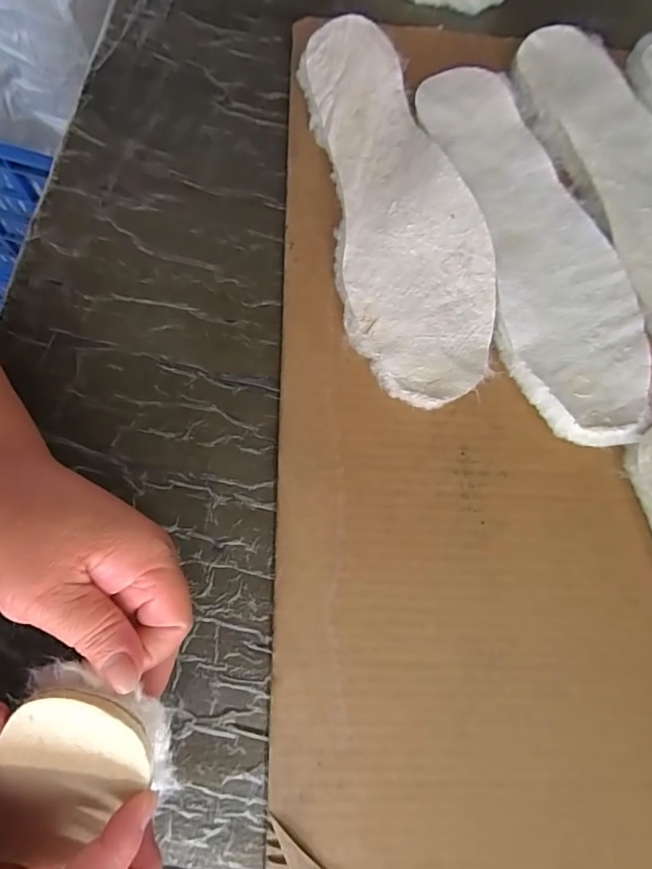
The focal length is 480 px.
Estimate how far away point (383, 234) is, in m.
0.312
